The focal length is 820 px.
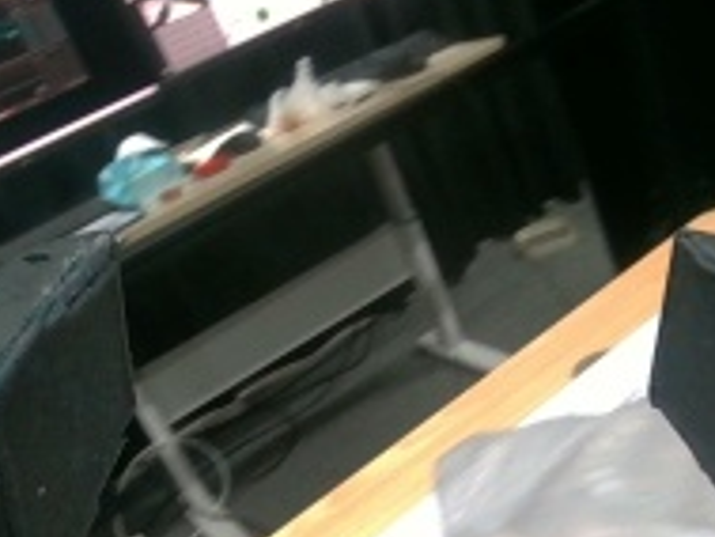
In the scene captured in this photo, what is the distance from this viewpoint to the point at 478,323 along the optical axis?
2206 millimetres

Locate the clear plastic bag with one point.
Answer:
(607,512)

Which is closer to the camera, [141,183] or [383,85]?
[141,183]

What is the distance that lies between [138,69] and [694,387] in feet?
5.475

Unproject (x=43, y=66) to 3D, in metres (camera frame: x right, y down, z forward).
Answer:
(-0.587, -0.375, 1.569)

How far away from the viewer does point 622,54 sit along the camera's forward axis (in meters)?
1.441

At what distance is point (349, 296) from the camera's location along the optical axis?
6.497 feet

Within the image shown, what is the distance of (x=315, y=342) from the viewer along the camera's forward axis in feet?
7.721

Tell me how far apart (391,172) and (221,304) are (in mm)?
489

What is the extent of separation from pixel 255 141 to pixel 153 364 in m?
0.565

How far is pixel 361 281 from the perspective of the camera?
1.991 meters

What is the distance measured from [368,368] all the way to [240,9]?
97.6 centimetres

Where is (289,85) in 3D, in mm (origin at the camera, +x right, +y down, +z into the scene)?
(-165, -441, 2043)

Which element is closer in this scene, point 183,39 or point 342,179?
point 183,39

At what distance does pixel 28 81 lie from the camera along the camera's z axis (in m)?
1.556

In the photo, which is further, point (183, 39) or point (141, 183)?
point (183, 39)

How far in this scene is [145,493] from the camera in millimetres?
1789

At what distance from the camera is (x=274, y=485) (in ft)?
6.131
